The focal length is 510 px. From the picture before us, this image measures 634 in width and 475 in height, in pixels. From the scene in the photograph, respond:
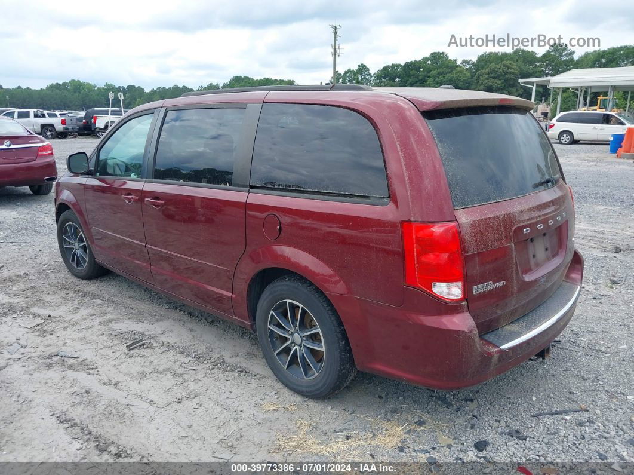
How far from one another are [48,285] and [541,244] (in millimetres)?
4620

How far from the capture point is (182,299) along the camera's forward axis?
3.99 m

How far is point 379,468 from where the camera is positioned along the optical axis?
2.56 m

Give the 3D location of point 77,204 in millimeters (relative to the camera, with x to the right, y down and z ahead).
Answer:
(-2336, -327, 5012)

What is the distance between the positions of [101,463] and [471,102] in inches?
107

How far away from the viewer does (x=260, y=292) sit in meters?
3.40

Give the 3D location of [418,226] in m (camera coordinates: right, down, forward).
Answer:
(0.49, -0.05, 2.47)

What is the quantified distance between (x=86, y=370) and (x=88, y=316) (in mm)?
1015

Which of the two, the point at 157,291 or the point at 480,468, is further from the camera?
the point at 157,291

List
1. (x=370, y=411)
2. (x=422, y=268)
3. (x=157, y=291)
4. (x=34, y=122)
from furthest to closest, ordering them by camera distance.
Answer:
(x=34, y=122) → (x=157, y=291) → (x=370, y=411) → (x=422, y=268)

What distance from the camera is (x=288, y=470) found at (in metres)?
2.55

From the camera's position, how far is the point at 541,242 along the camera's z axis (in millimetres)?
2963

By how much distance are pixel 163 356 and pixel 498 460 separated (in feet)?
7.70

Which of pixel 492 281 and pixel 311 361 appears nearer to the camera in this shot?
pixel 492 281

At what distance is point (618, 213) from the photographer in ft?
27.3

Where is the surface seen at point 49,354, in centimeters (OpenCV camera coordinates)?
(-195, 85, 374)

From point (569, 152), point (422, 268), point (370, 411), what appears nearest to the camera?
point (422, 268)

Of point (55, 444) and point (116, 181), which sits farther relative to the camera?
point (116, 181)

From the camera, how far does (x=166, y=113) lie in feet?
13.4

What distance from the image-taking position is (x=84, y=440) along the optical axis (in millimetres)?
2775

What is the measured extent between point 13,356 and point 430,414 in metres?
2.95

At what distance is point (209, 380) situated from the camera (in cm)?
339

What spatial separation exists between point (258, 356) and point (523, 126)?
2.36 meters
